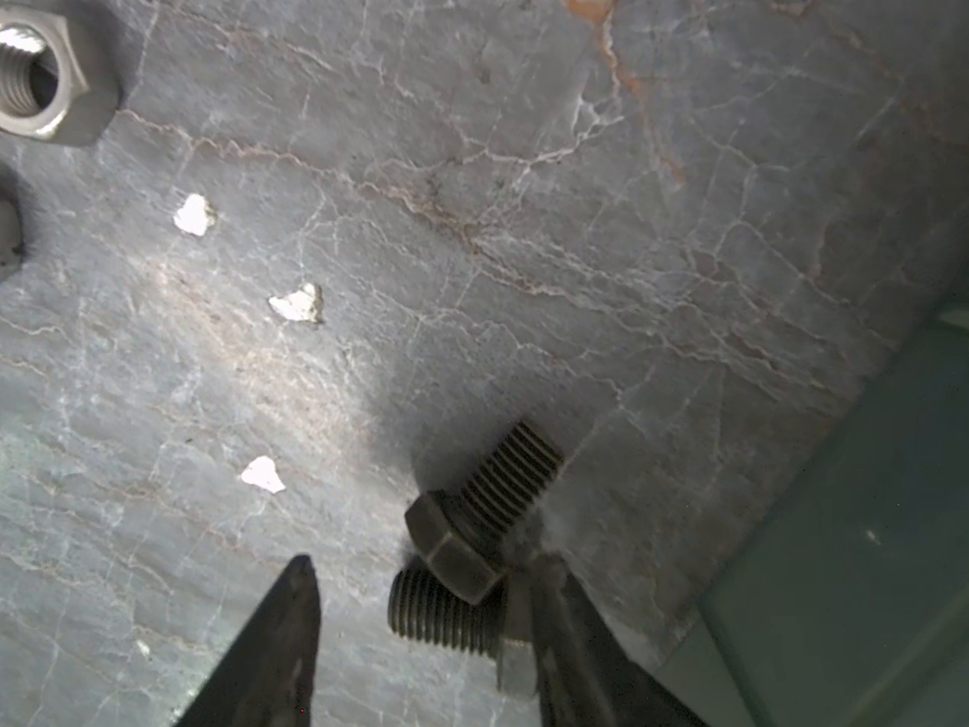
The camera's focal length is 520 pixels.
> Once the picture is given a quarter turn to the left, is the dark threaded screw near x=431, y=616 positioned higher or lower than the silver nut near x=37, y=67?
higher
> From the camera's view, does putting your hand on the left side of the silver nut near x=37, y=67 and pushing move the silver nut near x=37, y=67 toward the dark threaded screw near x=431, y=616?
yes
